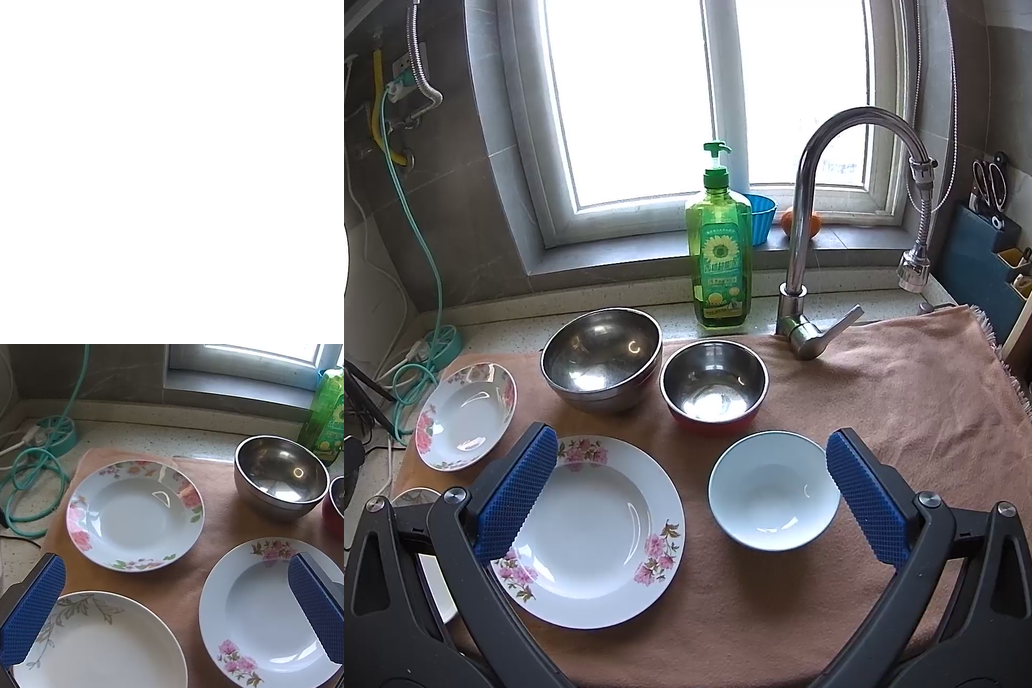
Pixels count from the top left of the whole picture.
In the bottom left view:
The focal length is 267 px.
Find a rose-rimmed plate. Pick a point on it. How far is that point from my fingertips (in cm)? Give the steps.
Where the fingertips would meet: at (177, 546), depth: about 13.1 cm
Rose-rimmed plate: at (135, 514), depth: about 36.6 cm
Ahead = object depth - fingertip depth = 36.6 - 13.1 = 23.5 cm
Right of the fingertips: about -5.9 cm
Down from the fingertips: about 1.8 cm
Total distance = sqrt(ahead^2 + right^2 + down^2) = sqrt(23.5^2 + (-5.9)^2 + 1.8^2) = 24.3 cm
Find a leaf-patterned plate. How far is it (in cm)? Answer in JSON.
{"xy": [100, 675], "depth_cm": 21.5}
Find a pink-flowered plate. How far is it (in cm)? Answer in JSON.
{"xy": [260, 623], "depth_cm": 26.3}
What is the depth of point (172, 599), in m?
0.288
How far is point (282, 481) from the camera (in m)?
0.394
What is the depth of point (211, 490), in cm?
41.1
